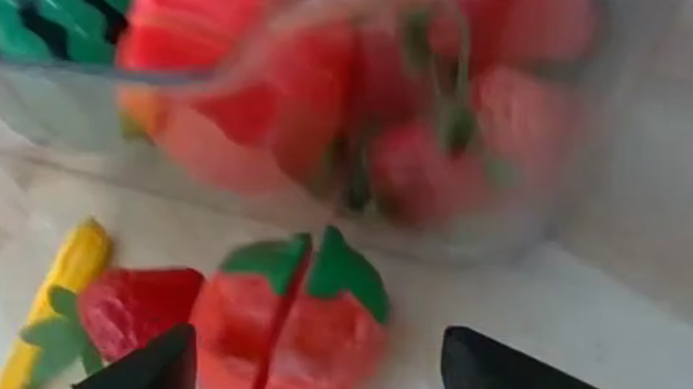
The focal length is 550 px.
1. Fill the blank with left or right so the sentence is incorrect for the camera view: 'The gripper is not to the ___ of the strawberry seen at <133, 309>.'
right
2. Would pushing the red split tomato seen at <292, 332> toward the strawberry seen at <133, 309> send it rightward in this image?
no
